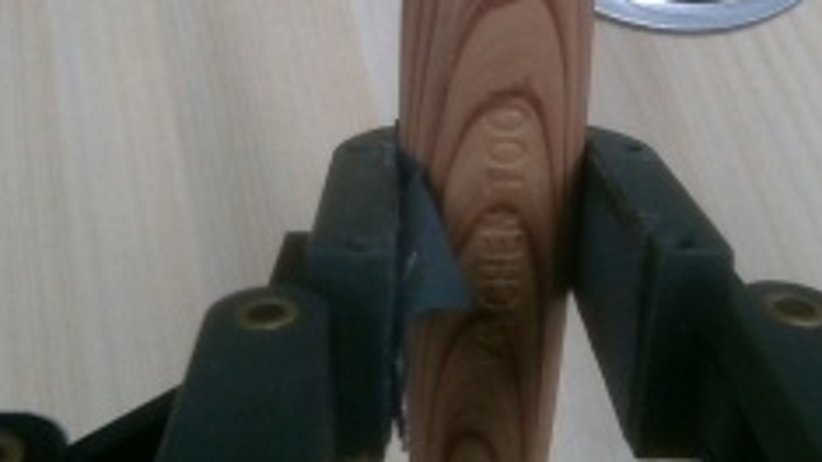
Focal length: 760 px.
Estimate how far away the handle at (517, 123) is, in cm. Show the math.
Real size ~ 2.2 cm
Edge pixels: (402, 119), (587, 126)
Size in pixels = sqrt((587 - 402)**2 + (126 - 119)**2) = 185 px
Distance = focal length * real size / size in pixels = 760 * 2.2 / 185 = 9.0 cm
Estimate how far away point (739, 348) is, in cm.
6.8
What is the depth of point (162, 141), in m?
0.20
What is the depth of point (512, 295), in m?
0.09
